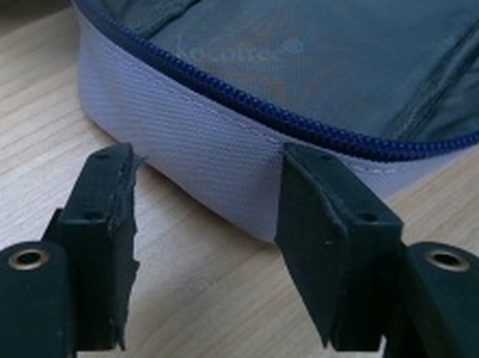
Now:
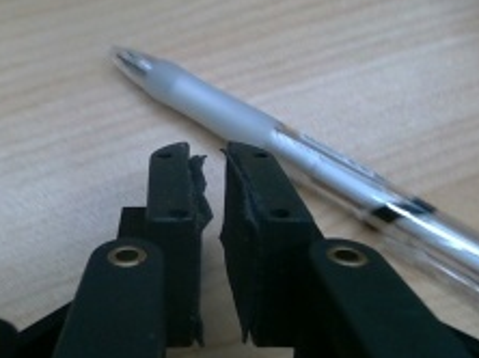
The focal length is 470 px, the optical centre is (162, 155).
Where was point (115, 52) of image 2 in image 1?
out of view
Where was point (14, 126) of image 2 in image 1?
out of view
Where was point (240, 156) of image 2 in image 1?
on the gripper
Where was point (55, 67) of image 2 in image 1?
out of view
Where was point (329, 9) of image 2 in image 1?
out of view
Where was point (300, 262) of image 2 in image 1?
on the gripper
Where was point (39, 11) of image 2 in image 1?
out of view
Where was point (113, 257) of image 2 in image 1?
on the gripper
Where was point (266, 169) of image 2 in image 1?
on the gripper
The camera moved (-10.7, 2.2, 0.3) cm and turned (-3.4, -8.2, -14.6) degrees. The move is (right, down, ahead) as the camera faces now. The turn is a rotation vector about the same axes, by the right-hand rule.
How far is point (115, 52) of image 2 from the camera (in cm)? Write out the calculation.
Same point in image 1: out of view, so can't triangulate
Estimated depth ≈ 14.0 cm
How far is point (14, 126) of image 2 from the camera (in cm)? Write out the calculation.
Same point in image 1: out of view, so can't triangulate
Estimated depth ≈ 13.7 cm
